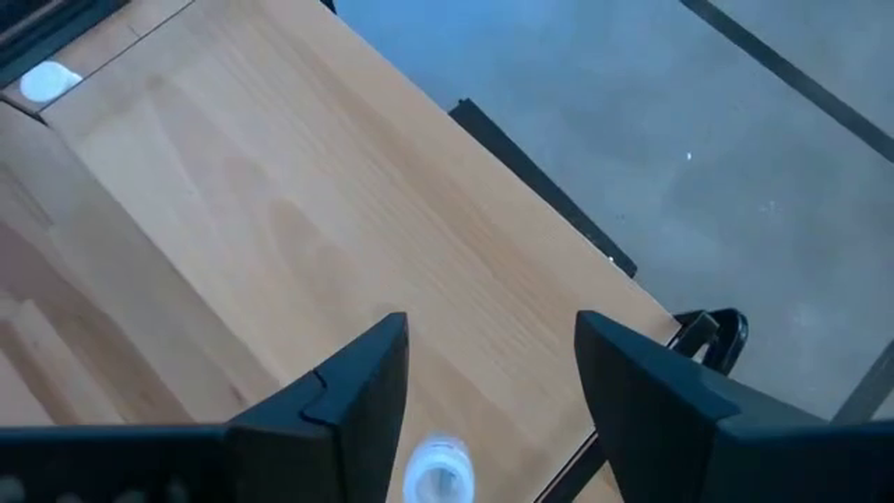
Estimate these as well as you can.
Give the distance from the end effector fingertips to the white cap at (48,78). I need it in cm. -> 37.9
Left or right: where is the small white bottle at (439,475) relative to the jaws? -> left
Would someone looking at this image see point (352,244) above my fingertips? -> yes
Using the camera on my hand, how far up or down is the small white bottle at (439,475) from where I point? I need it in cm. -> 10.9 down
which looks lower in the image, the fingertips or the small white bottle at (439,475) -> the small white bottle at (439,475)
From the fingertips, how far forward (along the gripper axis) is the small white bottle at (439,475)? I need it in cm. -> 5.7
